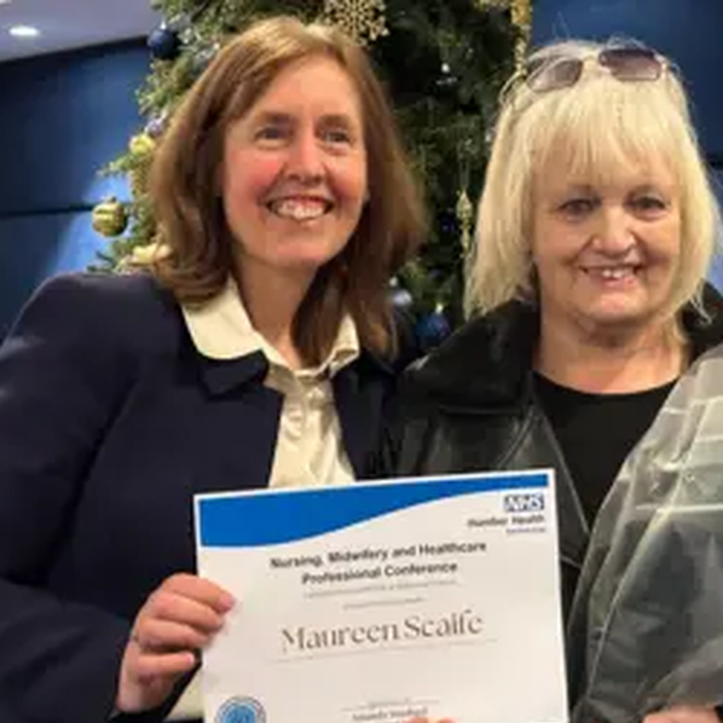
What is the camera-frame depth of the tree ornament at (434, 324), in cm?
201.2
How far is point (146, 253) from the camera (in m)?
1.467
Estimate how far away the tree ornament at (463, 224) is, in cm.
222.3
